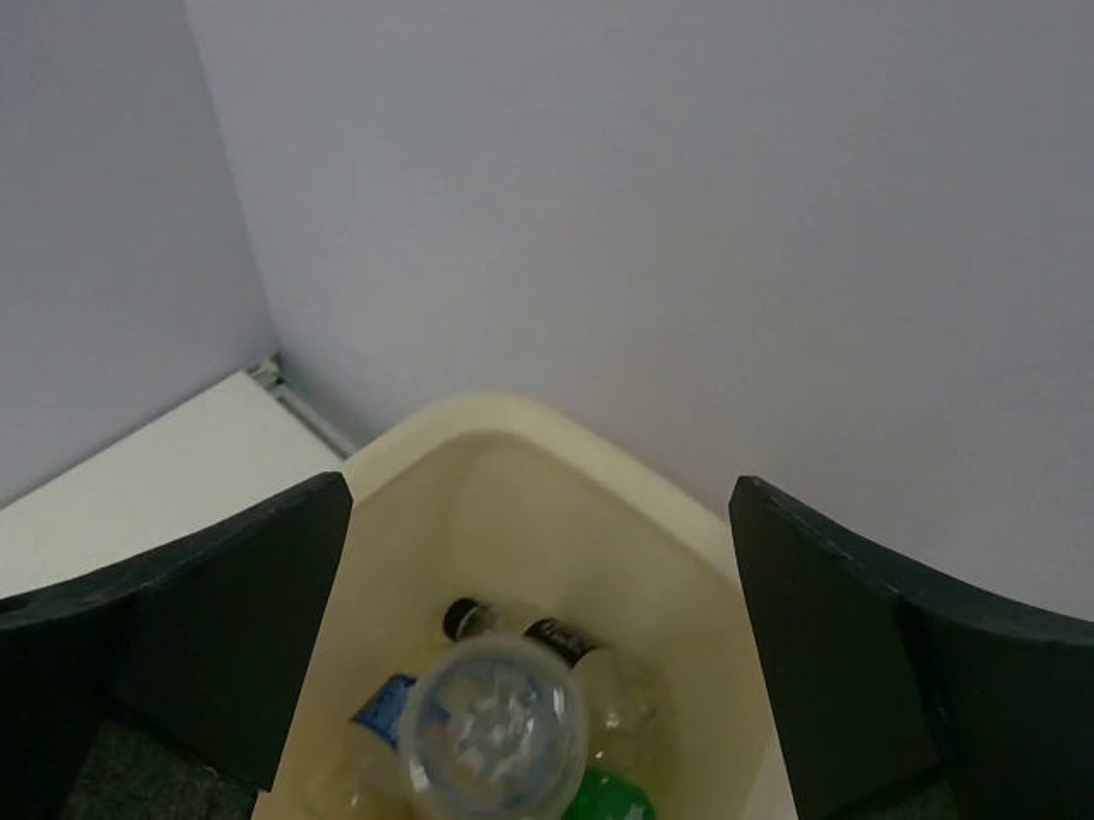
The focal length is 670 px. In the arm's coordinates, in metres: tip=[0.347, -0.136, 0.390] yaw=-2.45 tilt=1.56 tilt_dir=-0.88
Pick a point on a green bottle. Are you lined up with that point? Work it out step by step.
Green bottle: pixel (605, 795)
Going straight down, the gripper lands at: (509, 740)
Error right in the picture ≈ 0.045 m
Error up in the picture ≈ -0.024 m
Picture right, in the arm's axes = (cos(yaw), sin(yaw)) = (cos(-2.45), sin(-2.45)) = (-0.770, -0.638)
Picture up, in the arm's axes = (-sin(yaw), cos(yaw)) = (0.638, -0.770)
Move = error right × picture right + error up × picture up = 0.045 × (-0.770, -0.638) + (-0.024) × (0.638, -0.770) = (-0.050, -0.010) m
New position = tip + move = (0.347, -0.136) + (-0.050, -0.010) = (0.297, -0.146) m
Distance to move = √((-0.050)² + (-0.010)²) = 0.051 m
Lined up (within 0.02 m)? 0.051 ≥ 0.02, so no
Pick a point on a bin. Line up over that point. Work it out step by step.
Bin: pixel (488, 496)
Going straight down, the gripper lands at: (509, 740)
Error right in the picture ≈ -0.018 m
Error up in the picture ≈ 0.103 m
Picture right, in the arm's axes = (cos(yaw), sin(yaw)) = (cos(-2.45), sin(-2.45)) = (-0.770, -0.638)
Picture up, in the arm's axes = (-sin(yaw), cos(yaw)) = (0.638, -0.770)
Move = error right × picture right + error up × picture up = -0.018 × (-0.770, -0.638) + 0.103 × (0.638, -0.770) = (0.080, -0.068) m
New position = tip + move = (0.347, -0.136) + (0.080, -0.068) = (0.427, -0.204) m
Distance to move = √(0.080² + (-0.068)²) = 0.105 m
Lined up before the move (within 0.02 m)? 0.105 ≥ 0.02, so no
